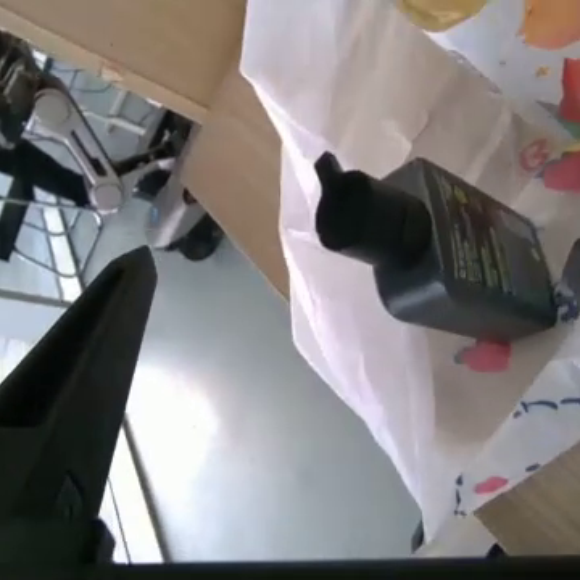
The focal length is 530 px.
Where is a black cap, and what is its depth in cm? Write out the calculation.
Position in the image: (371, 218)
Endpoints: (321, 197), (424, 250)
Apparent span = √((424 - 321)² + (250 - 197)²) = 116 px
Actual span ≈ 4.3 cm
Depth = focal length · actual span / apparent span = 530 · 4.3 / 116 = 19.6 cm
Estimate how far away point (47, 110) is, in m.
1.552
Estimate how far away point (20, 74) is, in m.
1.438
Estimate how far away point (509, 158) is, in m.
0.292
